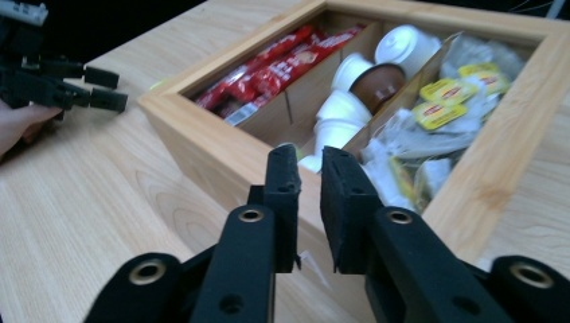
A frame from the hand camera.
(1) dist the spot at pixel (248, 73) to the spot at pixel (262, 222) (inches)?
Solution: It comes to 8 in.
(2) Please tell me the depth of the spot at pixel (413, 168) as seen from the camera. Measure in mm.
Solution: The spot at pixel (413, 168) sits about 165 mm away.
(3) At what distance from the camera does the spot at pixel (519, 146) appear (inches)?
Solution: The spot at pixel (519, 146) sits about 5 in away.
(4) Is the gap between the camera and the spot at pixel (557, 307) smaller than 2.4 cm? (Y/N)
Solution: N
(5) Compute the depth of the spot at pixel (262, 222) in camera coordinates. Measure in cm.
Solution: About 7 cm from the camera.
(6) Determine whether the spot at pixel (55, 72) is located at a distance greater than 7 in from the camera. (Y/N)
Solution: Y
